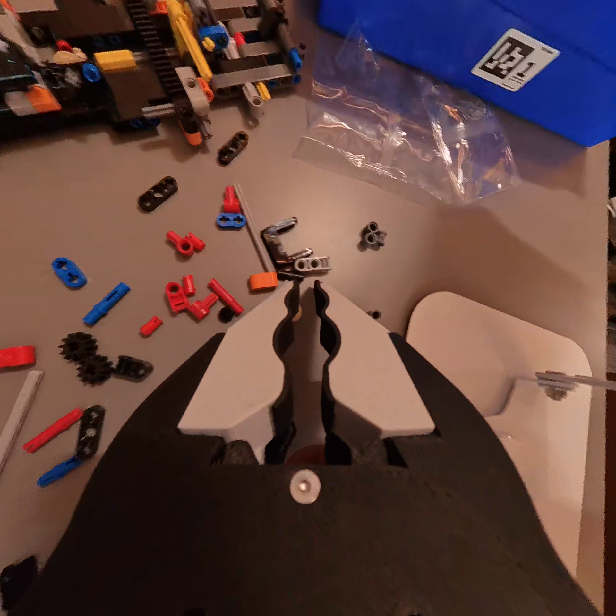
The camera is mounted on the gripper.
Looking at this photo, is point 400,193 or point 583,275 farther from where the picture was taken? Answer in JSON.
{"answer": "point 583,275"}
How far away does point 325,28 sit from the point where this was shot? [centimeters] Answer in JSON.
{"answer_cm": 17.8}
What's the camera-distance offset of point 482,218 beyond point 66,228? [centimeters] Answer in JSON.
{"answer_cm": 7.1}
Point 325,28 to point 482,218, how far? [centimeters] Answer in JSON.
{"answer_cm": 17.5}
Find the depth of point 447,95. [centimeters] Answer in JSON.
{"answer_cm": 19.2}
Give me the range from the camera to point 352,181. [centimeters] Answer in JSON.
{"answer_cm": 17.3}
